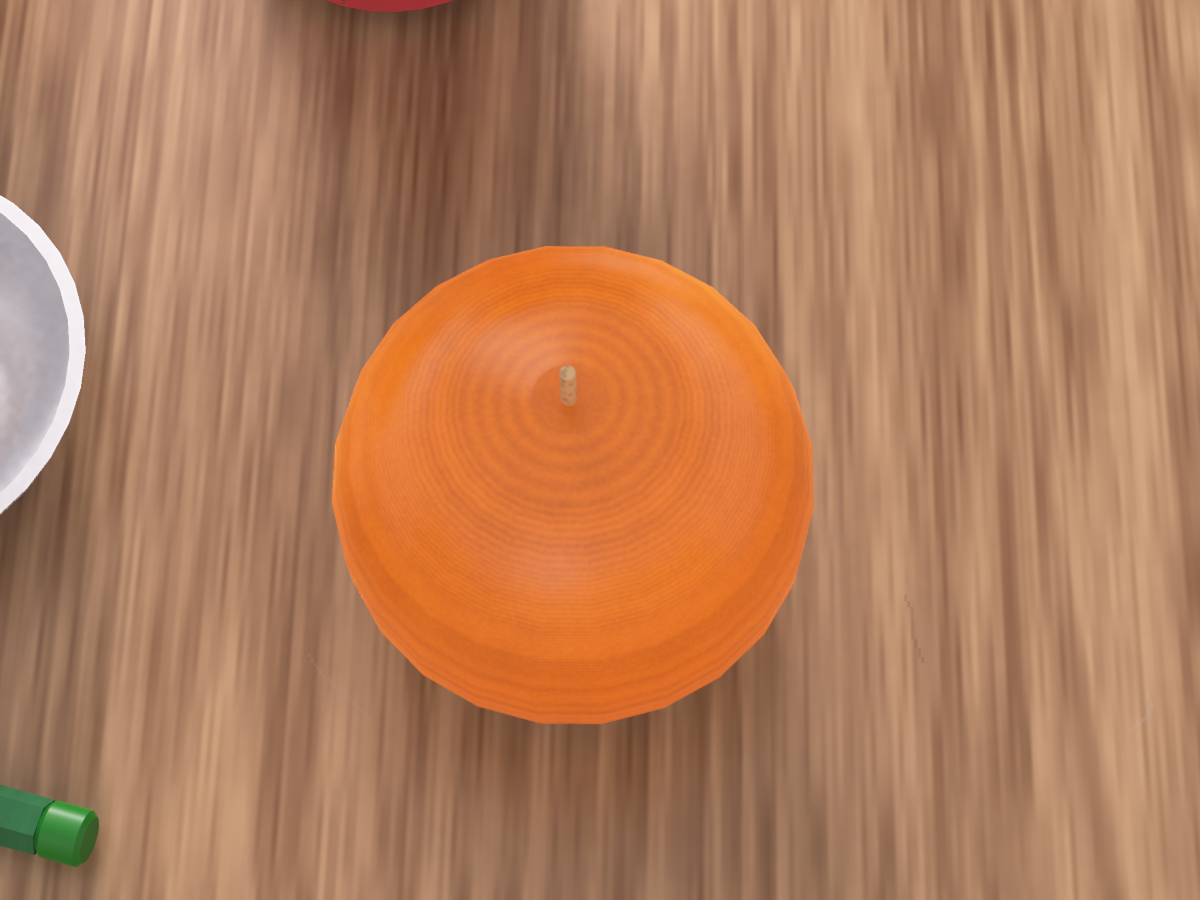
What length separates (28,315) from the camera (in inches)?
17.27

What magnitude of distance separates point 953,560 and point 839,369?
0.147ft

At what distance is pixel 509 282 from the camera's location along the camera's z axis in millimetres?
372

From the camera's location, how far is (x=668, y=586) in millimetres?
357

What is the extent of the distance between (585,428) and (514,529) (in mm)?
20

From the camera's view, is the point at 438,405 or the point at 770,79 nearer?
the point at 438,405

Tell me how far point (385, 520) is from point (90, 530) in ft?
0.303

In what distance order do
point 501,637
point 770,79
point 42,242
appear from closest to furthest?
point 501,637, point 42,242, point 770,79

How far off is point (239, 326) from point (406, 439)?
0.319 feet

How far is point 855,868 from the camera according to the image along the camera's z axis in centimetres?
40.6

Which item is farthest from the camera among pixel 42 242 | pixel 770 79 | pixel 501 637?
pixel 770 79

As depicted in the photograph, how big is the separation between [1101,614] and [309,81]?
0.195m

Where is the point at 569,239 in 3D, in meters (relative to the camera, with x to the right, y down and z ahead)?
(-0.006, -0.043, 0.454)

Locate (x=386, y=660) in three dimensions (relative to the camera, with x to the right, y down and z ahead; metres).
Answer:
(-0.040, 0.040, 0.421)

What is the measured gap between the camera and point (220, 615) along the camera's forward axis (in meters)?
0.425

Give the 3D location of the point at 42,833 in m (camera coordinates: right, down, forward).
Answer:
(-0.100, 0.069, 0.399)

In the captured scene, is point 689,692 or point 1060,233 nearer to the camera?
point 689,692

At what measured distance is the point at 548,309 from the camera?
365mm

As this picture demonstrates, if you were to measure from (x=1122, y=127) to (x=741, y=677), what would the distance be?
5.64 inches

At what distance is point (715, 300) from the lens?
380 millimetres

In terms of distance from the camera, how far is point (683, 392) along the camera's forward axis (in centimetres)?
36.0

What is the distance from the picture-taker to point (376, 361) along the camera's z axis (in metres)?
0.378
